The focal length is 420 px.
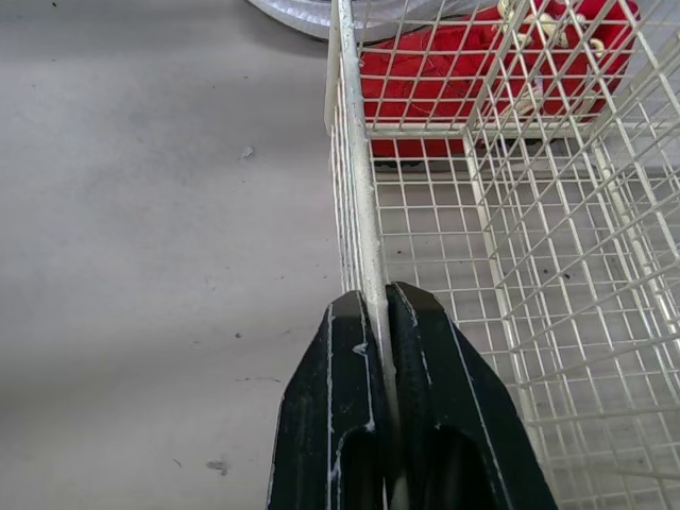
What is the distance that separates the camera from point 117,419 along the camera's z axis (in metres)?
0.164

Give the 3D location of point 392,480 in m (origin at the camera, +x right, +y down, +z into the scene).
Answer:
(0.009, 0.036, 0.066)

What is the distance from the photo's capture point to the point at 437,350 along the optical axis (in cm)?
6.8

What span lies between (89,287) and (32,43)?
16.5 centimetres

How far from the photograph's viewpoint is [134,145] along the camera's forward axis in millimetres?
217

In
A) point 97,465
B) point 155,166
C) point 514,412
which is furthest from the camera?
point 155,166

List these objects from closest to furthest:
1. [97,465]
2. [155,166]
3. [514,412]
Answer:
[514,412] → [97,465] → [155,166]

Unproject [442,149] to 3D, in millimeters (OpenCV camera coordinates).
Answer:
(57, -61, 226)

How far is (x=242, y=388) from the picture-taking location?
17.3 cm

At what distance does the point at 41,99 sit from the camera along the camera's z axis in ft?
0.733

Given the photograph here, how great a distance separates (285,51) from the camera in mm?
253

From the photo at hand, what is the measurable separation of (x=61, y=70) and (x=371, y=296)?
252 millimetres

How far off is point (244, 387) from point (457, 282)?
0.112 meters

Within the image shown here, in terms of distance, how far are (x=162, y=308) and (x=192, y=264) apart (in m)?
0.024

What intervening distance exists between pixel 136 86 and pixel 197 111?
1.55 inches

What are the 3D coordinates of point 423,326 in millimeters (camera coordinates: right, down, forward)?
(15, 12, 72)

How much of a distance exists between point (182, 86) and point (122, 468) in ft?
0.645

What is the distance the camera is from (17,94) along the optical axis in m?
0.223

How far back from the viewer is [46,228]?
19.4 cm

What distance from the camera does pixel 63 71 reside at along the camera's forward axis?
233 millimetres

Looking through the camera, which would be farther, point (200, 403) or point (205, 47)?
point (205, 47)

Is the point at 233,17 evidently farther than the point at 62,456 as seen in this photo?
Yes

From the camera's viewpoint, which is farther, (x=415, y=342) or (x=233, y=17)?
(x=233, y=17)
